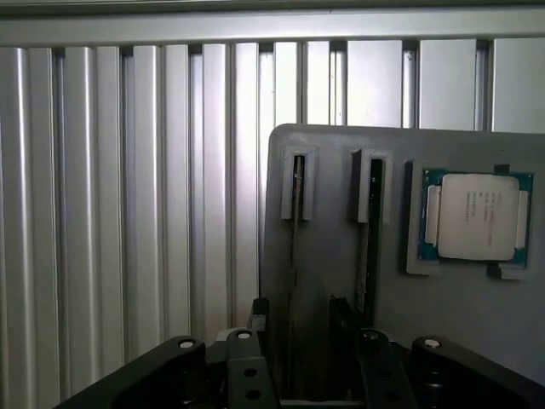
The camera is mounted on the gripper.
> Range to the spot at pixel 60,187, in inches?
The spot at pixel 60,187 appears at a camera distance of 7.8 inches.
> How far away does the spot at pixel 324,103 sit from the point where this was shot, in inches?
In camera coordinates, the spot at pixel 324,103 has a depth of 7.4 inches.
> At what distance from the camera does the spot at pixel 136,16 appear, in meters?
The spot at pixel 136,16 has a depth from the camera of 0.192 meters.
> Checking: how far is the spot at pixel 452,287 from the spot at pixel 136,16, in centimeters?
The distance from the spot at pixel 452,287 to the spot at pixel 136,16 is 23.3 centimeters.
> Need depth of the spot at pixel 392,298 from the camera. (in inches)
The spot at pixel 392,298 is at a depth of 7.1 inches.
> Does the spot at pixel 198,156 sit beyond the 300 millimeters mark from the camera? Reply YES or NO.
NO
